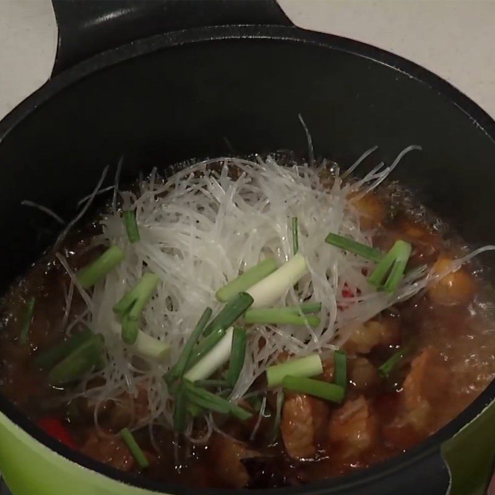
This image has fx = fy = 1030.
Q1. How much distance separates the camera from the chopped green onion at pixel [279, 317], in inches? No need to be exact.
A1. Around 20 inches.

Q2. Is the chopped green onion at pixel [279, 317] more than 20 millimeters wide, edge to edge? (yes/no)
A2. No.

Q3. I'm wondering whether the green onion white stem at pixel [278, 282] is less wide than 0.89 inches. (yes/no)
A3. Yes.

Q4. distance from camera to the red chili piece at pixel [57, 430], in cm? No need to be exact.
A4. Around 49 centimeters.

